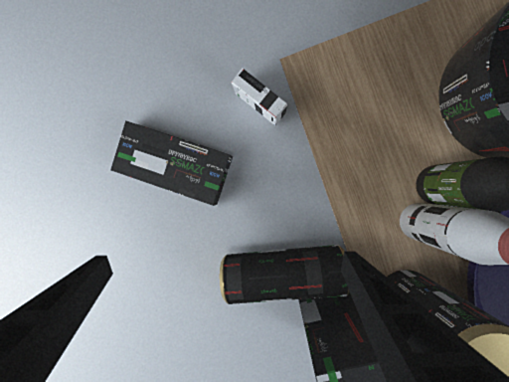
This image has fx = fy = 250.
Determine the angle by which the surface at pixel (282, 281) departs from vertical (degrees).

Roughly 85°.

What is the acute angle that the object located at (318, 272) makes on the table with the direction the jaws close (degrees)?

Roughly 5°.

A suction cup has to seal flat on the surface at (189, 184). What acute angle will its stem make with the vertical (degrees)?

Roughly 0°.

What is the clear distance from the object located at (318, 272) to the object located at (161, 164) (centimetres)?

Roughly 5.7 cm.

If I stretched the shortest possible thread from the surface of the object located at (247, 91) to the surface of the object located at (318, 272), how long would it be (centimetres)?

Roughly 14.3 cm.

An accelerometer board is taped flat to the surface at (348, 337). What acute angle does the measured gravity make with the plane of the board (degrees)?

Roughly 0°.

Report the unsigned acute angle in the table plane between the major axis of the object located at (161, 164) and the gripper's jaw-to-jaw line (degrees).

Roughly 19°.

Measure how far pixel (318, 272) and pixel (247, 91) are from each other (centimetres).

Roughly 20.1 cm.

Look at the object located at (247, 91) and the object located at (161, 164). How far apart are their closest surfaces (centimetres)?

Roughly 6.1 cm.

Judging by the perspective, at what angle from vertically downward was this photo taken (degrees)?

Roughly 5°.

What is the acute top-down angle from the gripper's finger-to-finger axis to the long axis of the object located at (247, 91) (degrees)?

Roughly 40°.

